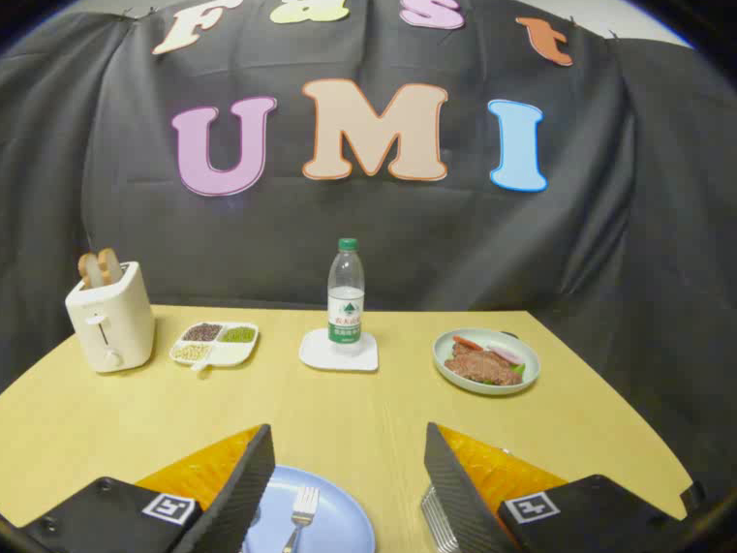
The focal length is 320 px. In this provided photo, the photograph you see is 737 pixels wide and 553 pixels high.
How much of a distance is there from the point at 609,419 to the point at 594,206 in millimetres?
626

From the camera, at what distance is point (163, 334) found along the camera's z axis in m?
0.55

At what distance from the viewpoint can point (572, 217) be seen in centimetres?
69.3

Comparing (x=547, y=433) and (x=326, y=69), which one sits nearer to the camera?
(x=547, y=433)

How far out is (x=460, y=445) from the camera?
0.347ft

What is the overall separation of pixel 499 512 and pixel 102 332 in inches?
21.01

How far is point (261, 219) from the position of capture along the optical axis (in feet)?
2.35

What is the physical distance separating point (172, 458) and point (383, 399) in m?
0.30

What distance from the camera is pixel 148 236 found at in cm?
71.4

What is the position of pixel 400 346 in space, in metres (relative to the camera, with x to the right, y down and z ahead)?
(0.062, 0.152, 0.590)

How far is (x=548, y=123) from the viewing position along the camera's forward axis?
0.63m

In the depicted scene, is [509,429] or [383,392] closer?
[509,429]

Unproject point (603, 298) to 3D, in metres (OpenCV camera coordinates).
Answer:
(0.704, 0.054, 0.756)

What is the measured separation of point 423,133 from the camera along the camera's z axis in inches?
25.81

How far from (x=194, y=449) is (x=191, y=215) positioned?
645mm

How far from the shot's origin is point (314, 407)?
1.277 ft

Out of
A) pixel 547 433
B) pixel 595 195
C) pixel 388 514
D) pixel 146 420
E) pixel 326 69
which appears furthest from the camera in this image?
pixel 595 195

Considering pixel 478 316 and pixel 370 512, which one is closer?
pixel 370 512

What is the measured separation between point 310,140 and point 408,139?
0.724 ft

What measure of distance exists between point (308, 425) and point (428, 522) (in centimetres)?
20.5

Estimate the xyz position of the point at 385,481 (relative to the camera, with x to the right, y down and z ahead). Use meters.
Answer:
(0.021, 0.245, 0.266)

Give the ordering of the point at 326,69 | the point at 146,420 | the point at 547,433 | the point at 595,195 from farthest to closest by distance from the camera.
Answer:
the point at 595,195
the point at 326,69
the point at 547,433
the point at 146,420

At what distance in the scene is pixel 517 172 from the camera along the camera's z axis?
0.68 meters
